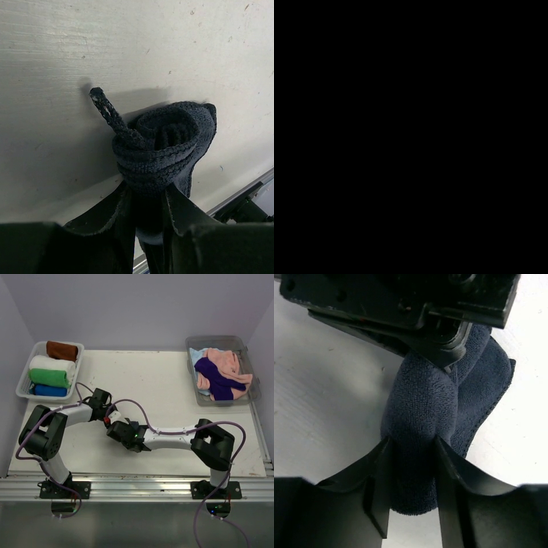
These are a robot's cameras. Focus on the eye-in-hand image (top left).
TCP lateral offset to the dark navy towel at (159, 142) ... right: 0.6 centimeters
the dark navy towel at (159, 142) range from camera ... 12.5 centimeters
